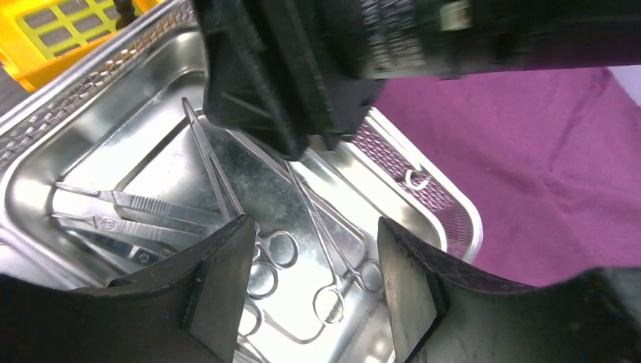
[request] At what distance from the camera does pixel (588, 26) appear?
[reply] I'd say 7.0 centimeters.
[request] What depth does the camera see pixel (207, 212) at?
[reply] I'd say 22.4 centimeters.
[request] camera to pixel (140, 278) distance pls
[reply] Its depth is about 7.6 centimeters.
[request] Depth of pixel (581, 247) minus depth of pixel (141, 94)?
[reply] Roughly 16.2 centimeters farther from the camera.
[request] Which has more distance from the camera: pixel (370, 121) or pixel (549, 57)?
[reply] Pixel (370, 121), by depth.
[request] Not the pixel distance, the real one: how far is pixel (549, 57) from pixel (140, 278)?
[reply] The distance is about 11.3 centimeters.
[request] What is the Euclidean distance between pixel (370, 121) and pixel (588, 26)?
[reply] Approximately 14.9 centimeters.
